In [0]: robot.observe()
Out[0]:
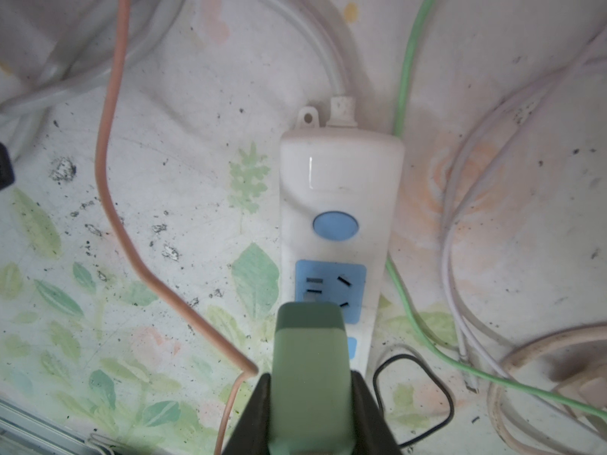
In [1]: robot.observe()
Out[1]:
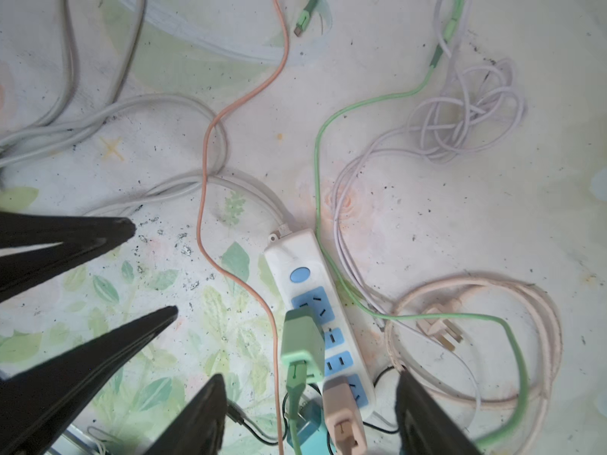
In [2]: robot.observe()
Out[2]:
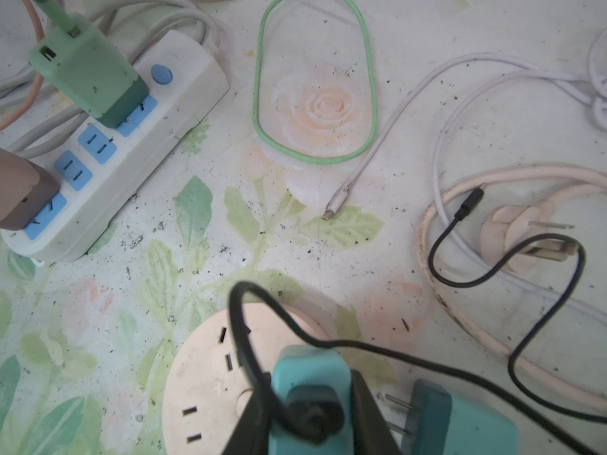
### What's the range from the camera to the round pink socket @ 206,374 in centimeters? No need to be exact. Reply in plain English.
That's 14 centimetres.

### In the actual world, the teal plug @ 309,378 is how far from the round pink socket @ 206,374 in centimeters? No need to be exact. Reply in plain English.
Roughly 9 centimetres.

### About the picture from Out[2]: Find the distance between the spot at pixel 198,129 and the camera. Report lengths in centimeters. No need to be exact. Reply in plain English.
22 centimetres or so.

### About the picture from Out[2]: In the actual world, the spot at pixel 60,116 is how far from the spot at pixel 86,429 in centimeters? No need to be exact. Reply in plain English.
Estimated: 22 centimetres.

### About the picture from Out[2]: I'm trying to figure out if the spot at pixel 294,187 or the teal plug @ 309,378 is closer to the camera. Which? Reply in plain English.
The nearer one is the teal plug @ 309,378.

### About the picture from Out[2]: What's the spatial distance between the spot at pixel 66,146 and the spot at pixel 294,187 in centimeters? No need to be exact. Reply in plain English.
Straight line: 17 centimetres.

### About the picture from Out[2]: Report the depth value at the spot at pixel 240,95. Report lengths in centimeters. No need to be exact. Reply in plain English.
Around 22 centimetres.

